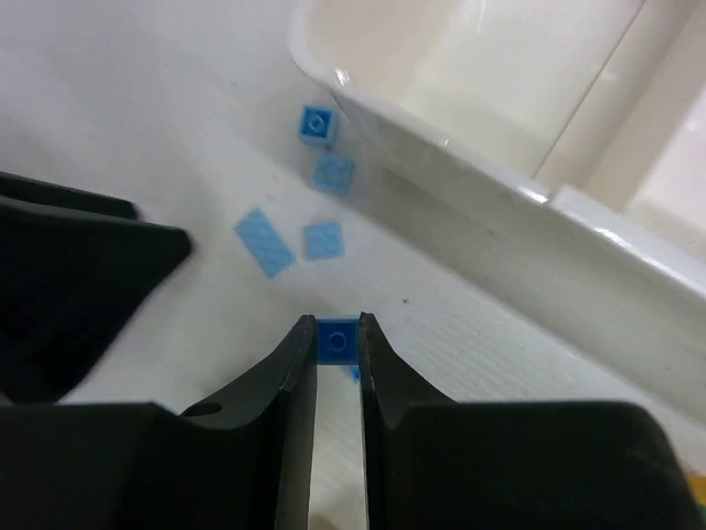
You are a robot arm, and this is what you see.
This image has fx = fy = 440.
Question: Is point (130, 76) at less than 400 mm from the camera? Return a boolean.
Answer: true

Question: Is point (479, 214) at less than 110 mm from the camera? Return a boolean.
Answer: false

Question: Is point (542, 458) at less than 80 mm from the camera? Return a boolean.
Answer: true

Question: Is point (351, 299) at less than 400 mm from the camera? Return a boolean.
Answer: true

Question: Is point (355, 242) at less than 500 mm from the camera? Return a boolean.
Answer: true

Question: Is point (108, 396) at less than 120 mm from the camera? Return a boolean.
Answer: false

